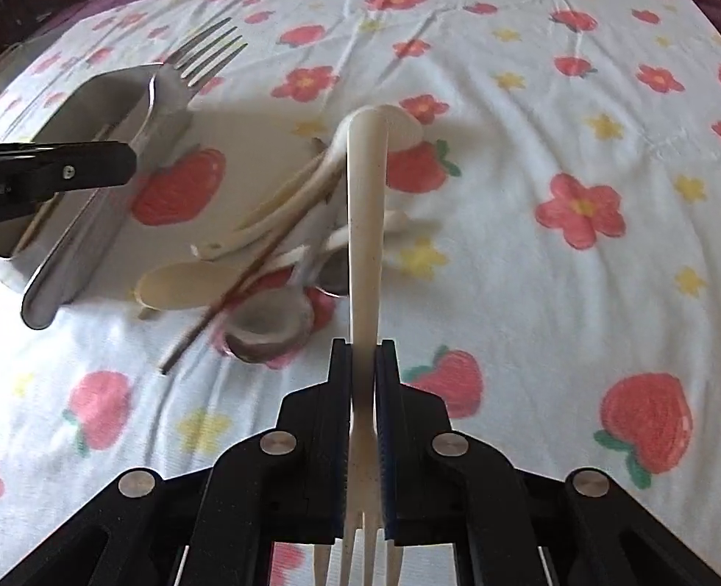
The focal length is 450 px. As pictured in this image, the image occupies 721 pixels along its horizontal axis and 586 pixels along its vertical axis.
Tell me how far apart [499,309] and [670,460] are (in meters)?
0.113

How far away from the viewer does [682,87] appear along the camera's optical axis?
280mm

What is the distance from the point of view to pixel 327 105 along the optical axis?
1.072ft

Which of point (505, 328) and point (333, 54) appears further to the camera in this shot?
point (333, 54)

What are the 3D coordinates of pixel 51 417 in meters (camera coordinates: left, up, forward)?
(0.185, -0.080, 0.220)

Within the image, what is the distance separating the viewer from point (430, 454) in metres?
0.080

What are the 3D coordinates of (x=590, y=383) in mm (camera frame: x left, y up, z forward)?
(-104, -44, 186)

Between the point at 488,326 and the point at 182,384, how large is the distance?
0.514ft

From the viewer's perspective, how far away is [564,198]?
24.2 cm

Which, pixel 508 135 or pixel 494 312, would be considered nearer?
pixel 494 312

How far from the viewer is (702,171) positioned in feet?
0.764

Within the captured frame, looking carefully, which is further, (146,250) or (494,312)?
(146,250)

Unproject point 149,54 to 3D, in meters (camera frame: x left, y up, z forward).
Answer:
(0.267, 0.292, 0.465)

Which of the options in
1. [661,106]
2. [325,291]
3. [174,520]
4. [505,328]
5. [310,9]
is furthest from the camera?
[310,9]

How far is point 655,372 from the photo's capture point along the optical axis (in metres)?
0.180

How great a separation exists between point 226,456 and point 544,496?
0.193 ft

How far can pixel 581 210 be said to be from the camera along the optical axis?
235 mm

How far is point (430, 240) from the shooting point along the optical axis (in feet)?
0.799

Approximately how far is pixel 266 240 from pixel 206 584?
0.744 ft

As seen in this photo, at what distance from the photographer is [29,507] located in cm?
19.0

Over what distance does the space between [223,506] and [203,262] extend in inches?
8.21

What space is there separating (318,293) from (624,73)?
307 millimetres

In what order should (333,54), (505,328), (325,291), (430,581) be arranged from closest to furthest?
1. (430,581)
2. (505,328)
3. (325,291)
4. (333,54)
